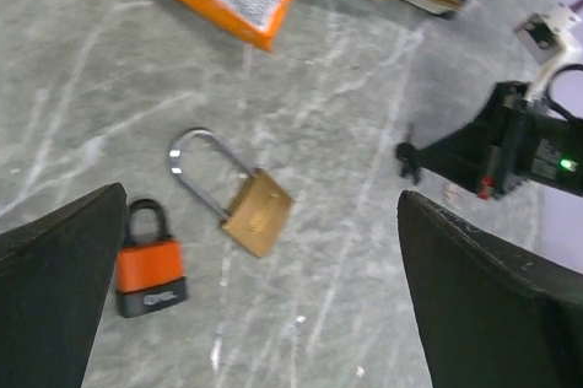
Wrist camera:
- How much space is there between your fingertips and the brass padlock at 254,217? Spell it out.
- Twenty-three centimetres.
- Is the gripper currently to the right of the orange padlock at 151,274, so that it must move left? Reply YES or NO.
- YES.
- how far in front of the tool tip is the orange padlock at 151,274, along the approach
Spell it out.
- Five centimetres.
